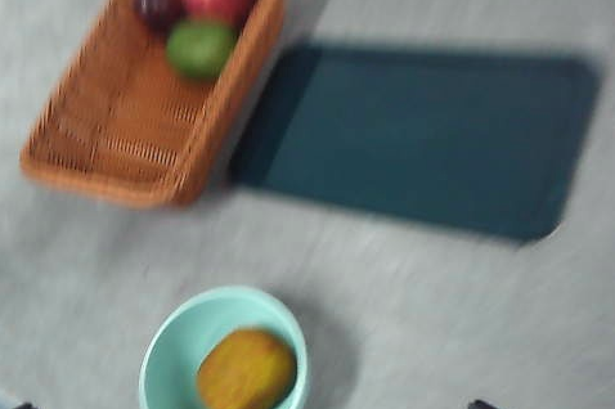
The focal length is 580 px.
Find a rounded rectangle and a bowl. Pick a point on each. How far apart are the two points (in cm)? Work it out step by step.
Rounded rectangle: at (429, 136), depth ≈ 44.9 cm
Bowl: at (166, 391), depth ≈ 41.3 cm
Gap across the image ≈ 27.4 cm
Depth gap = 44.9 − 41.3 = 3.6 cm
Total distance = √(gap across the image² + depth gap²) = √(27.4² + 3.6²) = 27.6 cm
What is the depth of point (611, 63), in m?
0.419
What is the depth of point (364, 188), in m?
0.454
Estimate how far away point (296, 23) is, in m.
0.557
